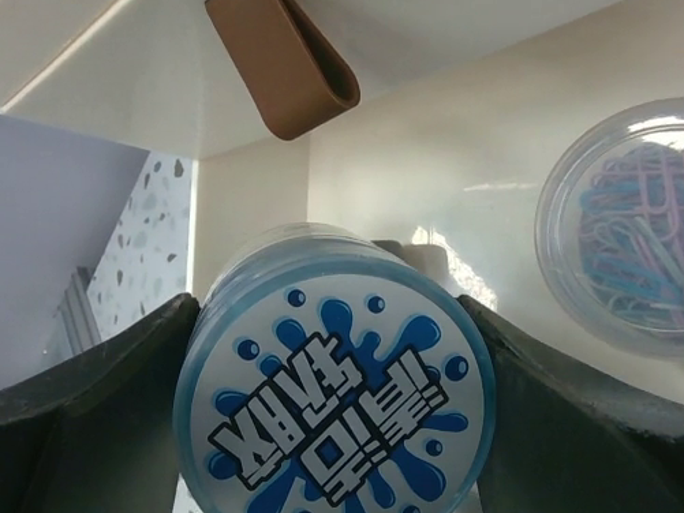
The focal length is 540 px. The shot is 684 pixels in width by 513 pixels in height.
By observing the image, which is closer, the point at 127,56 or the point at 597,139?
the point at 127,56

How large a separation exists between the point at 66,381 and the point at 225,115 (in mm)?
115

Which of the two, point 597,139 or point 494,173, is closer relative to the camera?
point 597,139

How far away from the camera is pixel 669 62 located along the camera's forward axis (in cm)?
16.7

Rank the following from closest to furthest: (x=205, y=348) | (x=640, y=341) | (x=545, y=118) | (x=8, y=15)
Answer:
(x=205, y=348), (x=8, y=15), (x=640, y=341), (x=545, y=118)

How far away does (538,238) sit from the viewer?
193mm

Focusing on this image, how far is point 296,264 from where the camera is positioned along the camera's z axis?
0.319 ft

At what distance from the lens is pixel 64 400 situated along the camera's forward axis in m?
0.076

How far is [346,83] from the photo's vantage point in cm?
11.4

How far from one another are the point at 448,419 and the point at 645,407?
0.037 m

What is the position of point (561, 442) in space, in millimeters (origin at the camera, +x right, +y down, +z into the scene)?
(31, 27, 78)

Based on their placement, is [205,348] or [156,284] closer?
[205,348]

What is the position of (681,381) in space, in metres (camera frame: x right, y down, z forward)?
(0.101, 0.037, 0.160)

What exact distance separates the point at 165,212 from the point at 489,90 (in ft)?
1.409

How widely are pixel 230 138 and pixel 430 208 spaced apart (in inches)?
3.41

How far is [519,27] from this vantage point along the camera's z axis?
124 millimetres

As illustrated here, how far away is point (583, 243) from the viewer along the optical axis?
182 millimetres

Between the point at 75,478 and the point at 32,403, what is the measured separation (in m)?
0.012

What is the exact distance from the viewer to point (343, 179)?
262 millimetres

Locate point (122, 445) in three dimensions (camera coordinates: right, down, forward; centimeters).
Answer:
(-3.6, 3.1, 8.7)

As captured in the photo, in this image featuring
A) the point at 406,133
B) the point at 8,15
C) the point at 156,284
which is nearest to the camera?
the point at 8,15

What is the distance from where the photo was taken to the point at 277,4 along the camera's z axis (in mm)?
103

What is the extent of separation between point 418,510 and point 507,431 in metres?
0.023
